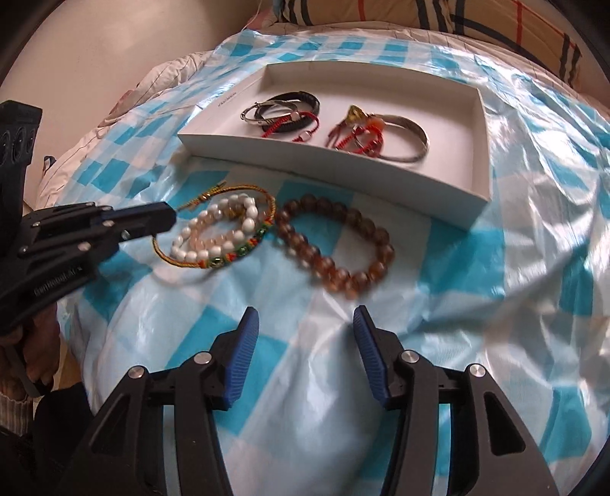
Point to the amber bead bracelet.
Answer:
(343, 273)

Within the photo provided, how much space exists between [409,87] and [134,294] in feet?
1.090

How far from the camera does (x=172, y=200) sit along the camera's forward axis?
19.7cm

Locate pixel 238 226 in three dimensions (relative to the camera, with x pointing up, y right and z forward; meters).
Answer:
(0.021, -0.049, 0.161)

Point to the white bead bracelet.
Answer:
[214, 250]

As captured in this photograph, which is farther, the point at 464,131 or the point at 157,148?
the point at 157,148

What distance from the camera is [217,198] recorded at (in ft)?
0.602

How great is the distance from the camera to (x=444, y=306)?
0.110 metres

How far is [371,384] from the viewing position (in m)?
0.078

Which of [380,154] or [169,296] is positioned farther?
[380,154]

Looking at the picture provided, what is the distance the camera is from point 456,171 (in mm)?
152

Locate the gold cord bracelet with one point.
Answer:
[206, 197]

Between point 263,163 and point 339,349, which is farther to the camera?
point 263,163

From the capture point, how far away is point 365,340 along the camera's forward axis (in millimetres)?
92

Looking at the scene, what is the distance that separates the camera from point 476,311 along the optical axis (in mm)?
99

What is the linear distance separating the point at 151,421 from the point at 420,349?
0.120 metres

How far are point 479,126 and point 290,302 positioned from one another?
0.221 meters

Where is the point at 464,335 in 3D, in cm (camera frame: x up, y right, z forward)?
(-4.2, 8.3, 9.8)

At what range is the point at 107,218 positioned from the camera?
10.2 cm

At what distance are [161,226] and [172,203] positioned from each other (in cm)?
7.3
